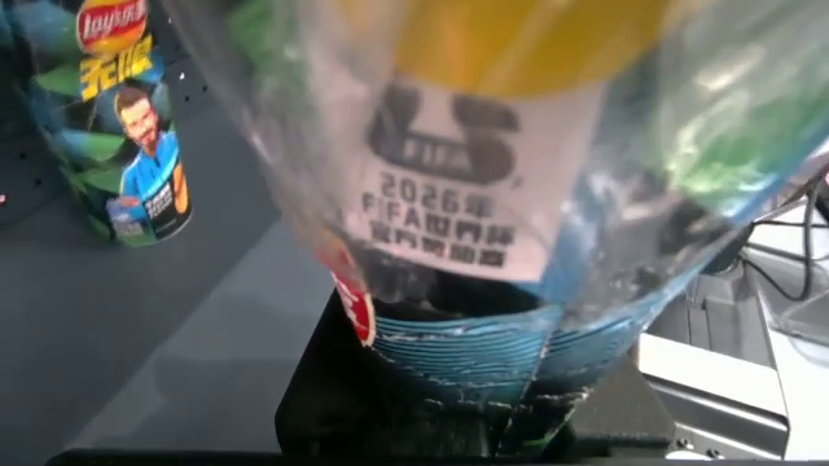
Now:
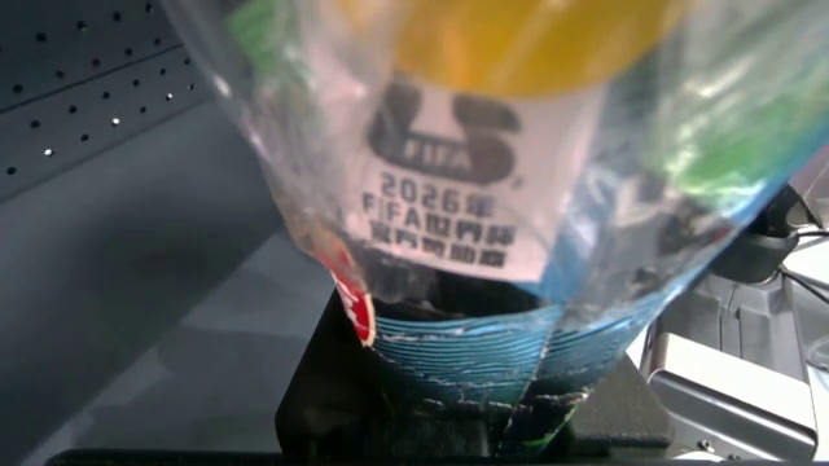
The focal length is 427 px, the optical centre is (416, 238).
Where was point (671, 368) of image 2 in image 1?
[644, 368]
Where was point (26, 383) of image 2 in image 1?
out of view
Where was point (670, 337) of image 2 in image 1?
[643, 337]
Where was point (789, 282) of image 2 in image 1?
[750, 270]
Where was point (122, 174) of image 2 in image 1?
[56, 230]
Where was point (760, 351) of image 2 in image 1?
[734, 345]
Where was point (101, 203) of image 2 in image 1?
[32, 265]
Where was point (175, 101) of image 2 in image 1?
hidden
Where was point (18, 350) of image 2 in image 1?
out of view
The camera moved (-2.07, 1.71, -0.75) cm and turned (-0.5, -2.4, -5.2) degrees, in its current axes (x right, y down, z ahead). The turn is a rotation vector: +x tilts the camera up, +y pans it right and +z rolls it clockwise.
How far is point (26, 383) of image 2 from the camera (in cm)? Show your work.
Same point in image 1: out of view, so can't triangulate
Depth by eye ≈ 21.2 cm
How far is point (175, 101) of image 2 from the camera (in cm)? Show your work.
Same point in image 1: hidden, so can't triangulate
Depth by eye ≈ 36.6 cm
